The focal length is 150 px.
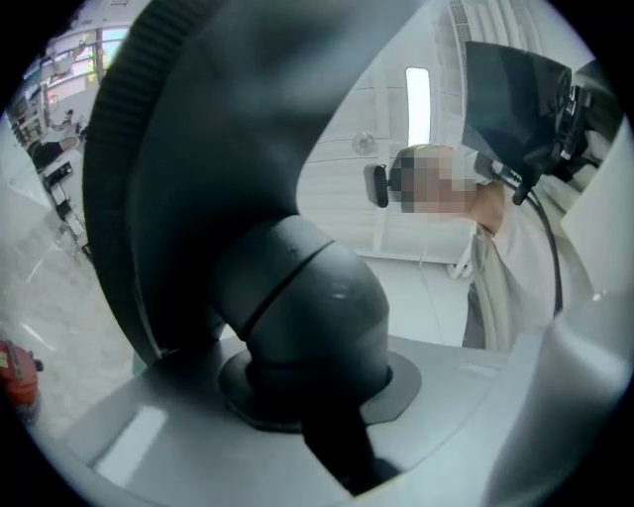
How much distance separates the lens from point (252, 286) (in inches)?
2.69

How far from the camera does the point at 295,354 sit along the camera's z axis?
6.5 cm

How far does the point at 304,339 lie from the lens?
0.064m

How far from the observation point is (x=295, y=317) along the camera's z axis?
0.065 meters

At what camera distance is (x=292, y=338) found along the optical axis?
0.065 meters

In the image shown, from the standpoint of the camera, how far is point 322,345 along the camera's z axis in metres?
0.065
